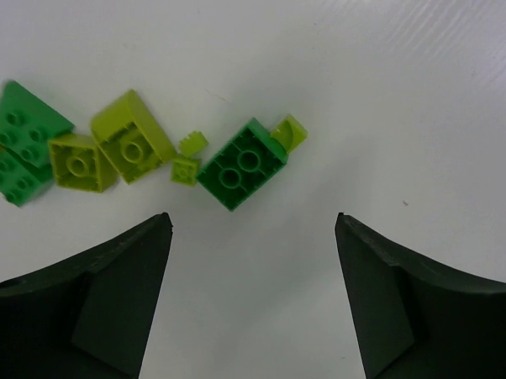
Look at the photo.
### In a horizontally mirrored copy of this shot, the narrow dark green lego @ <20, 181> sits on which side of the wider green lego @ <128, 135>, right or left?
right

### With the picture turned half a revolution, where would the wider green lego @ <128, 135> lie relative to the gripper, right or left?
right

